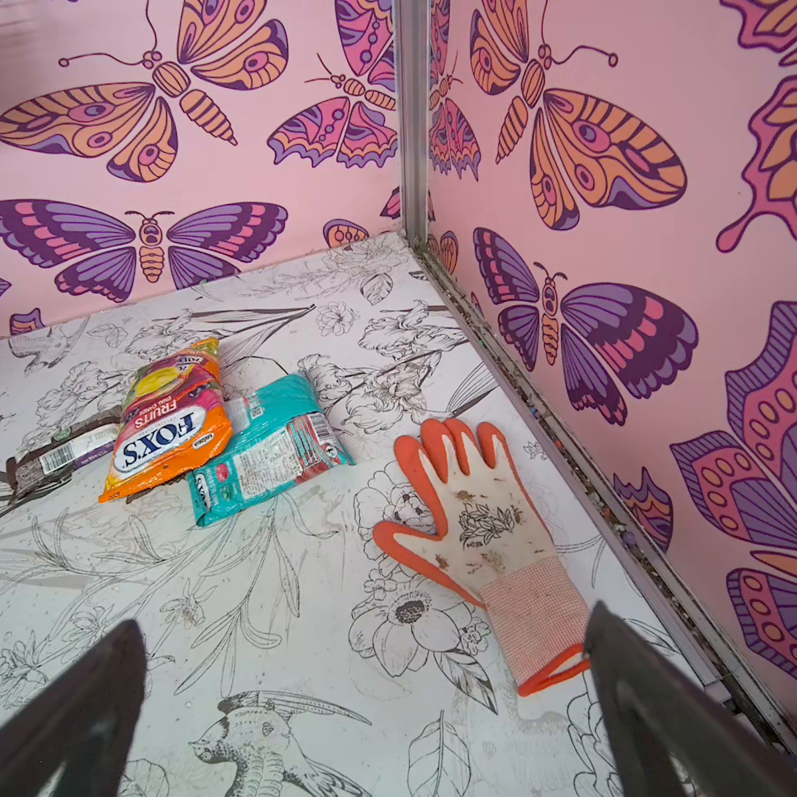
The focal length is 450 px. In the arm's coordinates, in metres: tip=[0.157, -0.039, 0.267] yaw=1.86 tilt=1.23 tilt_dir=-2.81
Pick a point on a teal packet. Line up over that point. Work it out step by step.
Teal packet: at (285, 446)
Going straight down, the gripper lands at: (417, 776)
Gap right in the picture ≈ -0.103 m
Gap up in the picture ≈ 0.229 m
Picture right, in the arm's axes = (cos(yaw), sin(yaw)) = (cos(1.86), sin(1.86)) = (-0.285, 0.958)
Picture up, in the arm's axes = (-sin(yaw), cos(yaw)) = (-0.958, -0.285)
Move = gap right × picture right + gap up × picture up = -0.103 × (-0.285, 0.958) + 0.229 × (-0.958, -0.285) = (-0.190, -0.164) m
New position = tip + move = (0.157, -0.039) + (-0.190, -0.164) = (-0.033, -0.203) m
Length of the move = √((-0.190)² + (-0.164)²) = 0.251 m
Already lined up (within 0.02 m)? 0.251 ≥ 0.02, so no
